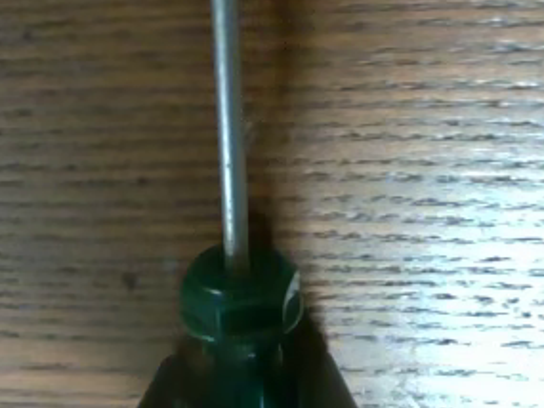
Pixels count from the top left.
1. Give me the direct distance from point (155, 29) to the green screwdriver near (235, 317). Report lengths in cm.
Approximately 3.8 cm.
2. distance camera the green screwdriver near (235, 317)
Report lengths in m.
Approximately 0.081 m.
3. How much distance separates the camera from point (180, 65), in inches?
Approximately 3.0 in.
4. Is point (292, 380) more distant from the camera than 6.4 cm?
Yes.
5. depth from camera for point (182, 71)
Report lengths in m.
Approximately 0.076 m.
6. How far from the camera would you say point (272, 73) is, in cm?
Approximately 7.5 cm.
